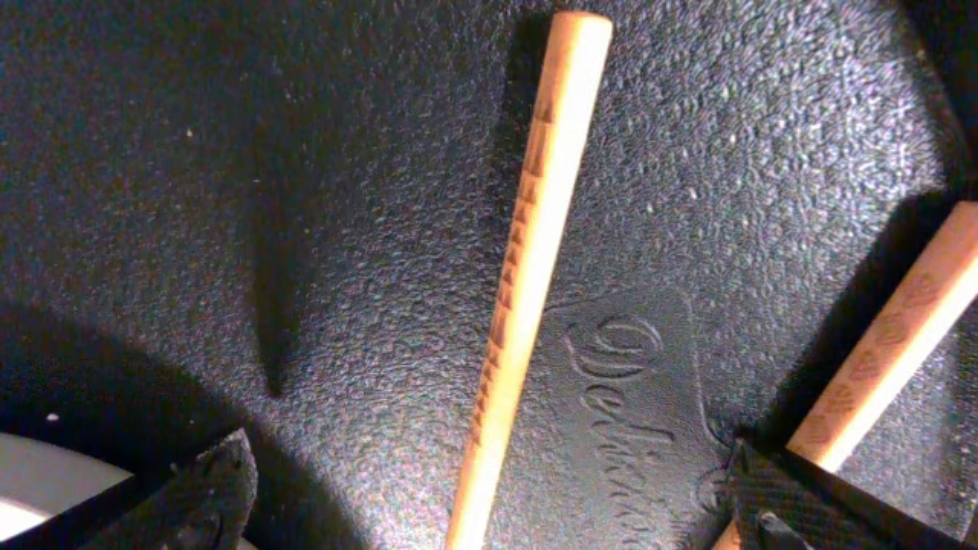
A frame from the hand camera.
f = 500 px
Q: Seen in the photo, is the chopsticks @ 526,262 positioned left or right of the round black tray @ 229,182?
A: Right
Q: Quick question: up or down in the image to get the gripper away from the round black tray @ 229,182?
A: Down
